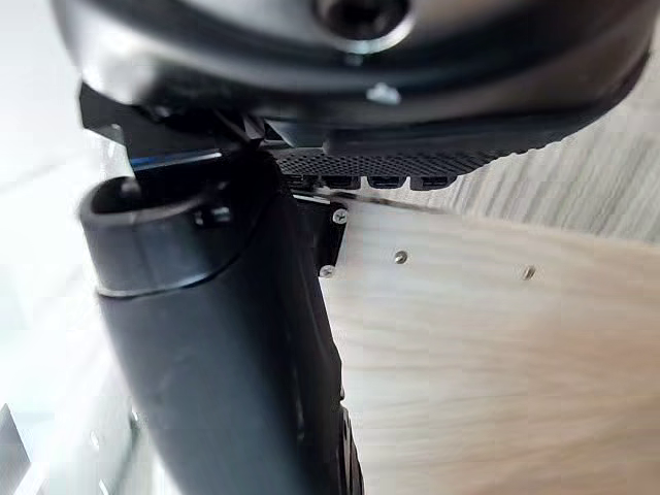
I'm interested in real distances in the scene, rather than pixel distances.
The vector from point (x=398, y=222) to point (x=278, y=217) has a length of 13.7cm.
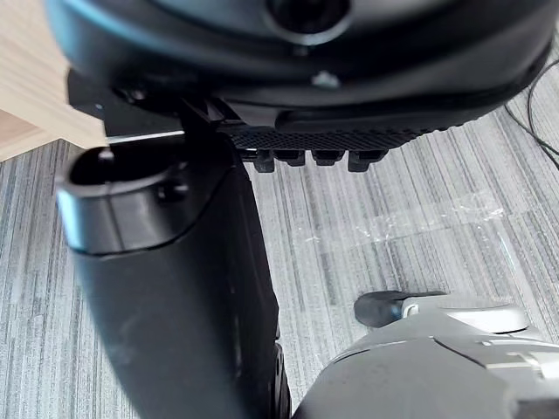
The vector from point (x=546, y=273) to point (x=305, y=261) has a length of 47.3cm.
